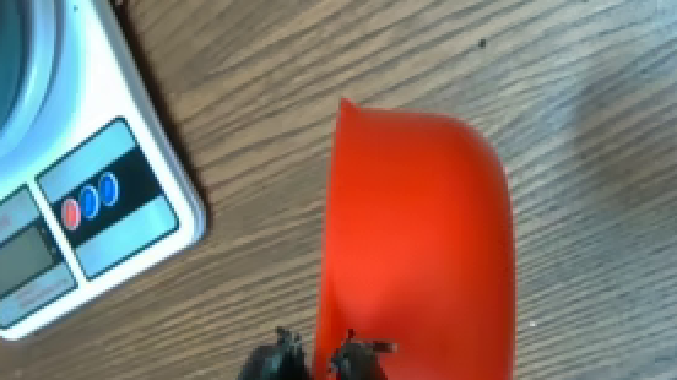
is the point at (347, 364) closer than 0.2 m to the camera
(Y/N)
Y
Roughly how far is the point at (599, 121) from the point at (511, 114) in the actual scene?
roughly 0.030 m
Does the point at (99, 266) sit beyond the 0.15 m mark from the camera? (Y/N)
Y
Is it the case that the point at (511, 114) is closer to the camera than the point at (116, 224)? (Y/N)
Y
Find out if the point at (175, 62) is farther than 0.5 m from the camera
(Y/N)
N
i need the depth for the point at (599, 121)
roughly 0.262 m
